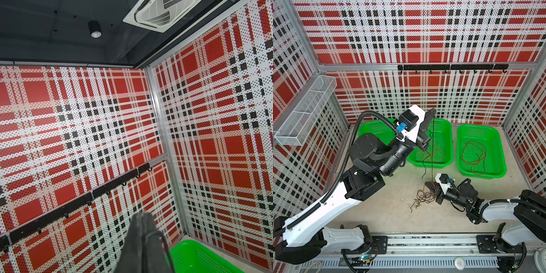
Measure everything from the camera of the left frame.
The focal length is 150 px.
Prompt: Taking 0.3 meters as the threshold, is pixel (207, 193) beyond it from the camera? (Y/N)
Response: Y

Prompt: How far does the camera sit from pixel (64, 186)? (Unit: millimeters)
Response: 588 millimeters

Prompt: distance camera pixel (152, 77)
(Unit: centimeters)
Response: 87.1 centimeters

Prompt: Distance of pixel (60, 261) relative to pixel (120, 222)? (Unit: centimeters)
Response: 25.9 centimeters

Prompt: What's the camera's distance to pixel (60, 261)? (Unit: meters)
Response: 0.575 meters

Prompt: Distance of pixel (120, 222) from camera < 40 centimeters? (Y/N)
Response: N

